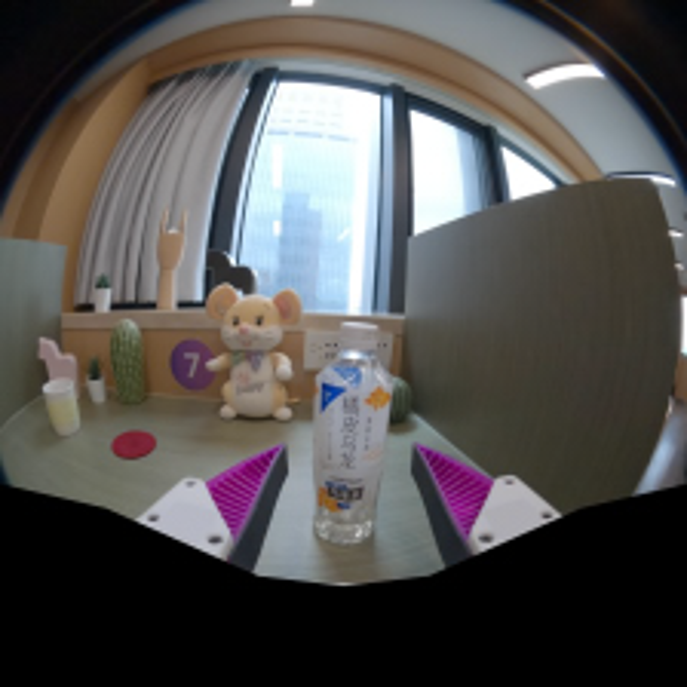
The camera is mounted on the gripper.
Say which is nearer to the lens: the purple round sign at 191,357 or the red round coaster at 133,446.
the red round coaster
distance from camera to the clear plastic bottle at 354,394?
194 millimetres
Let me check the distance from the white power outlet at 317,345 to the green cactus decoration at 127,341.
431 millimetres
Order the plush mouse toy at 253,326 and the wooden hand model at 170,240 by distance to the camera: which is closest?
the plush mouse toy
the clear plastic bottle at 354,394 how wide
56 millimetres
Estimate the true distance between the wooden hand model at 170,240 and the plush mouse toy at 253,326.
396 millimetres
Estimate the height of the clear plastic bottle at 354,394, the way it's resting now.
208 millimetres
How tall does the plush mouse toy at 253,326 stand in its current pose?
231 millimetres
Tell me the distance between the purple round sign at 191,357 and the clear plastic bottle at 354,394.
494 millimetres
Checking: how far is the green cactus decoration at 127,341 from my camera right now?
423 millimetres
